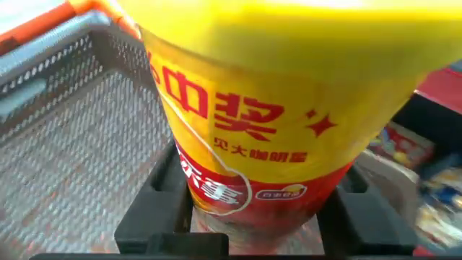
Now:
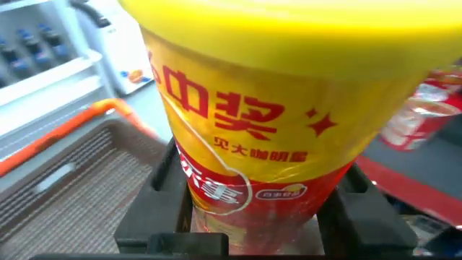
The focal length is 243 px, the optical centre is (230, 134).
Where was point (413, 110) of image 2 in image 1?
out of view
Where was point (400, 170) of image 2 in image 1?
out of view
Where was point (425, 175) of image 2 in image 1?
out of view
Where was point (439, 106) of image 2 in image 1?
out of view
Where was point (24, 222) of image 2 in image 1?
out of view
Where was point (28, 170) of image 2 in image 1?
out of view
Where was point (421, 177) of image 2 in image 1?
out of view
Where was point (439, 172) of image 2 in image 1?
out of view
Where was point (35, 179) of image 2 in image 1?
out of view
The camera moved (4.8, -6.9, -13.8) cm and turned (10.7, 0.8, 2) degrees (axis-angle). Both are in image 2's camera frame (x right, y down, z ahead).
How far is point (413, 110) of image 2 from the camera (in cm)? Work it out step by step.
Same point in image 1: out of view, so can't triangulate
Depth ≈ 38.6 cm
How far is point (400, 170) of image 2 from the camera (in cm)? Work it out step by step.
Same point in image 1: out of view, so can't triangulate
Depth ≈ 42.4 cm
